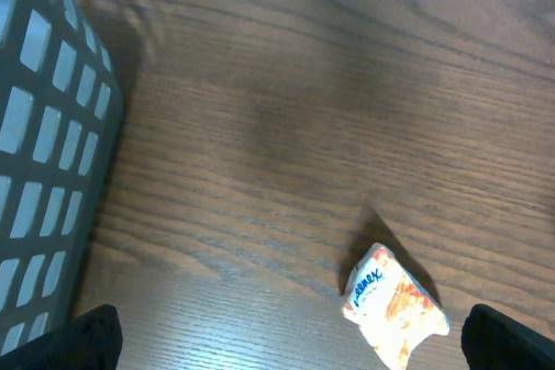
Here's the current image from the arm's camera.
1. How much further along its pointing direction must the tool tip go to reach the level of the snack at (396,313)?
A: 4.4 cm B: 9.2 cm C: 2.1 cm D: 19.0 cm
B
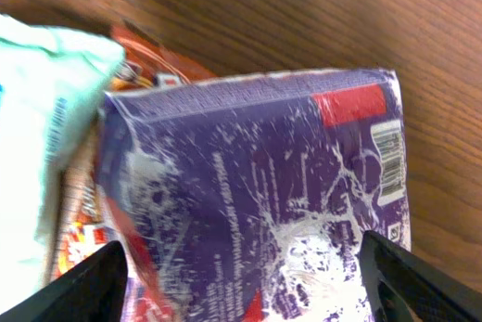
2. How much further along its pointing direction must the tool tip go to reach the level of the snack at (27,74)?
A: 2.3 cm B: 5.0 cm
A
